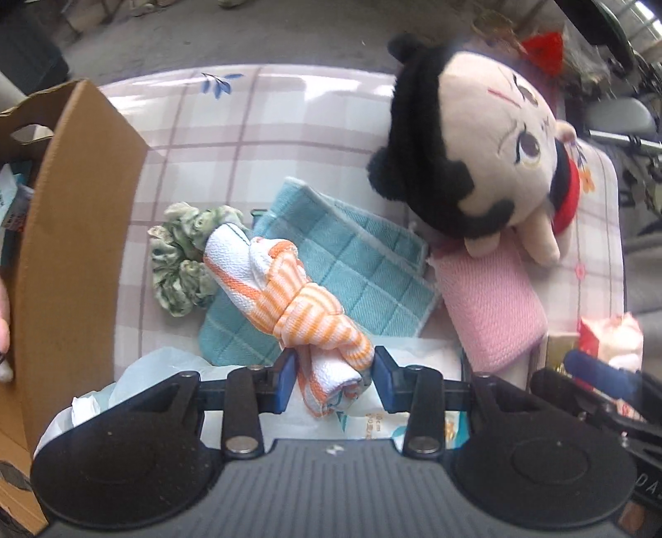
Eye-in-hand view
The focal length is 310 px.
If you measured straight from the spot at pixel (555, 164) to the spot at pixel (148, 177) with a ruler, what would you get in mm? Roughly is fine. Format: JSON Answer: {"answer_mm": 325}
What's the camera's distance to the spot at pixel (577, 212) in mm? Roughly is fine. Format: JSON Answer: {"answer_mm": 265}
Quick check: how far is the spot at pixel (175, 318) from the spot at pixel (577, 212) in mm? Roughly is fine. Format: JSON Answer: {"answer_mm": 418}
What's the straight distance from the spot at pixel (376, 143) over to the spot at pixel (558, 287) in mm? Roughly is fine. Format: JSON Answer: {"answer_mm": 229}
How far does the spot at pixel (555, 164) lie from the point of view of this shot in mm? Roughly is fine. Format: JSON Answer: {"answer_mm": 170}
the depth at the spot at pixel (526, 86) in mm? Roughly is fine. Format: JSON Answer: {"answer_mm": 155}
